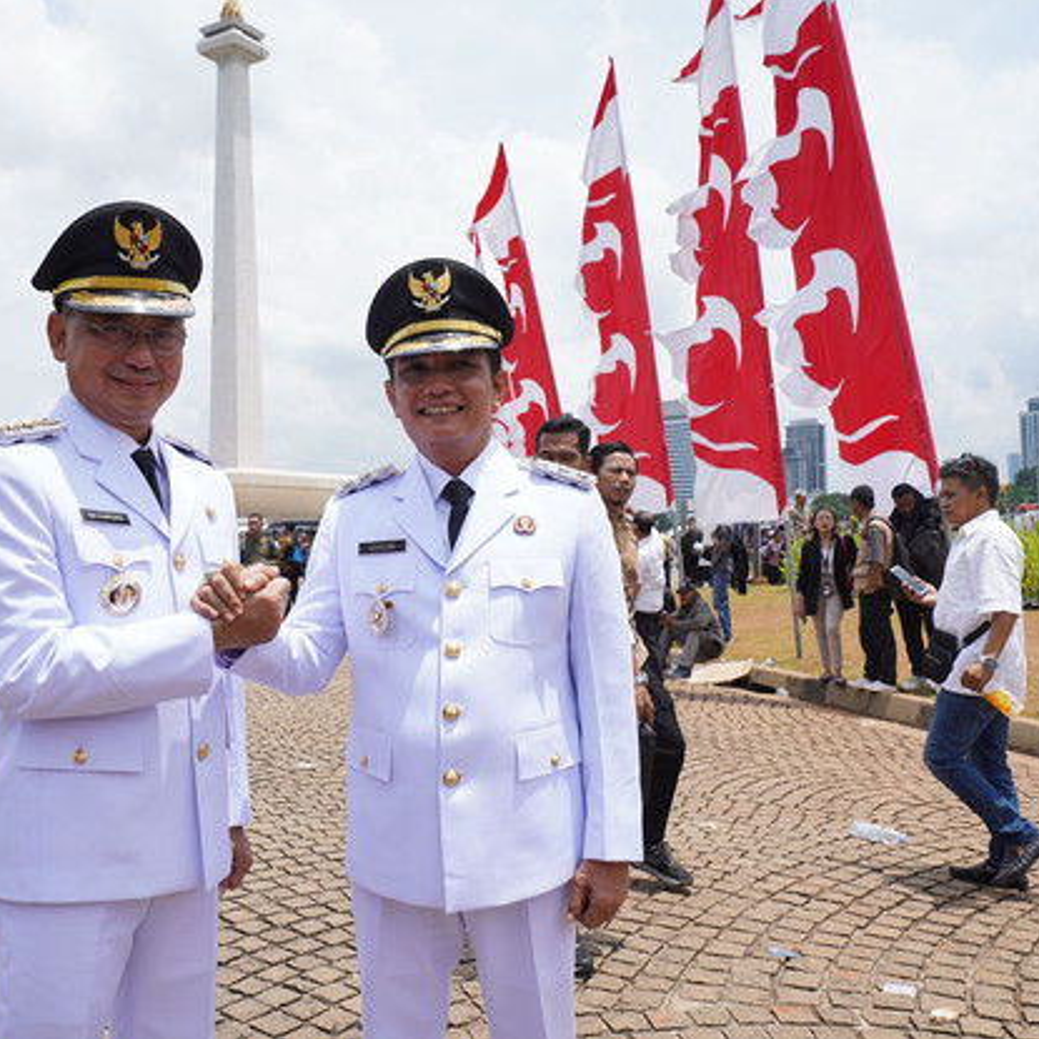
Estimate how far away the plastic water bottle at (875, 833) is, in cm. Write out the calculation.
Endpoints: (849, 827), (907, 840)
Actual size ≈ 31.0 cm
Apparent size = √((907 - 849)² + (840 - 827)²) = 59 px
Focal length ≈ 1030 px
Depth = focal length × actual size / apparent size = 1030 × 31.0 / 59 = 541.2 cm
